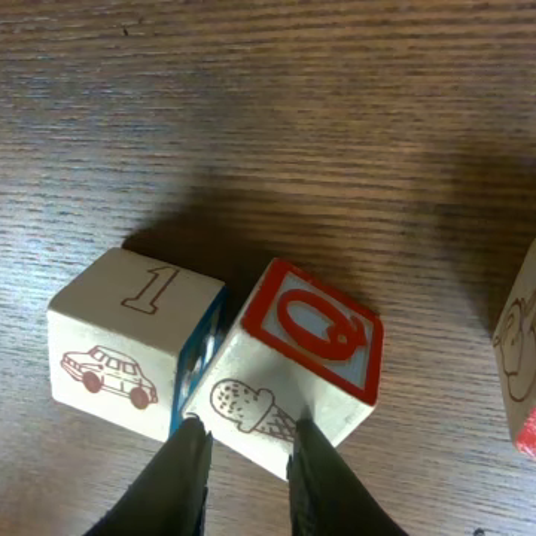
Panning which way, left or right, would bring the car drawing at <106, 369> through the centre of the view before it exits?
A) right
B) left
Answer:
B
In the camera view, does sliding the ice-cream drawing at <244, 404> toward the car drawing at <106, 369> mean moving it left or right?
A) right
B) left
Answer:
B
